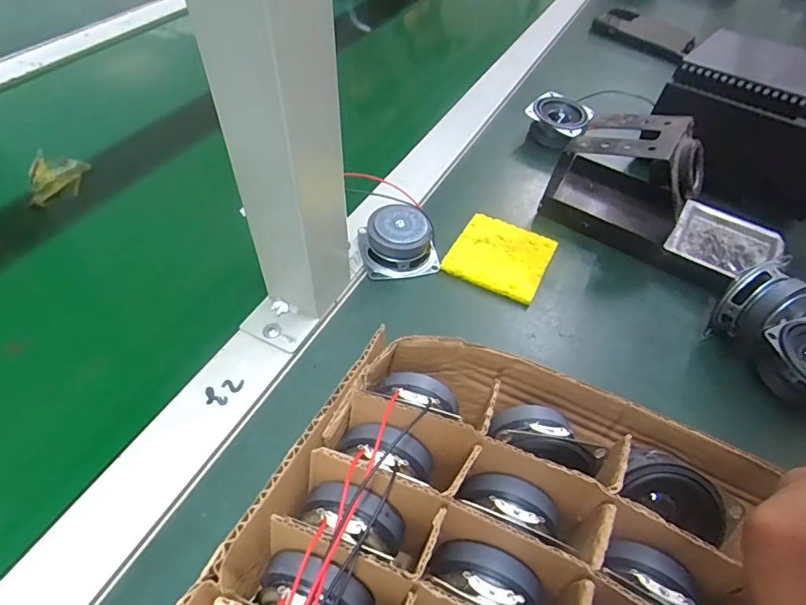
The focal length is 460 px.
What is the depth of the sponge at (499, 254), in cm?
33.2
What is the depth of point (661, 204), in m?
0.29
